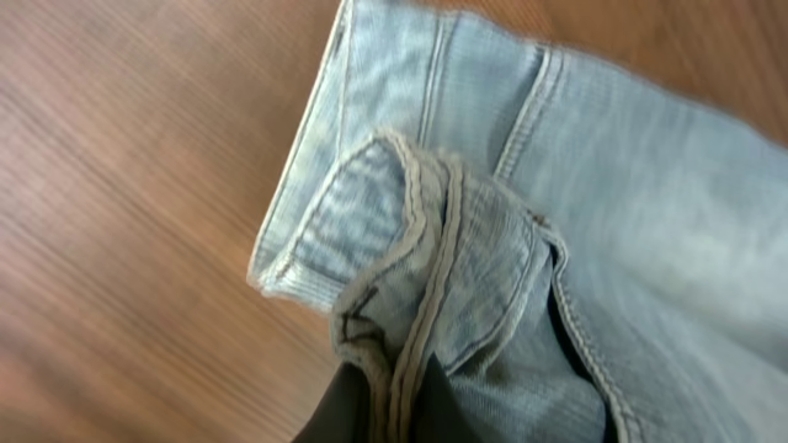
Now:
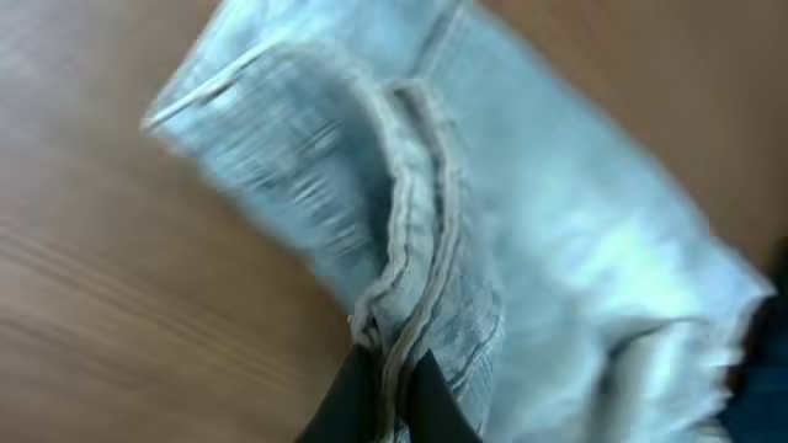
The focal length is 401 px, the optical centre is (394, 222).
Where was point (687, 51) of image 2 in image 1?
out of view
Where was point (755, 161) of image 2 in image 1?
out of view
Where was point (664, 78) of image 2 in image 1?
out of view
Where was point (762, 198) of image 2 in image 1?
out of view
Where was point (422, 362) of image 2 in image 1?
on the gripper
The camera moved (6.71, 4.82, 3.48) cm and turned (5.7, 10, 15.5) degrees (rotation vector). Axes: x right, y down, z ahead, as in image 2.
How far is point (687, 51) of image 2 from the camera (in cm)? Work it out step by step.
Match in image 1: out of view, so can't triangulate
Depth by eye ≈ 33.2 cm
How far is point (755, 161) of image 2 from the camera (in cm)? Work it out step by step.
Match in image 1: out of view, so can't triangulate
Depth by eye ≈ 40.4 cm
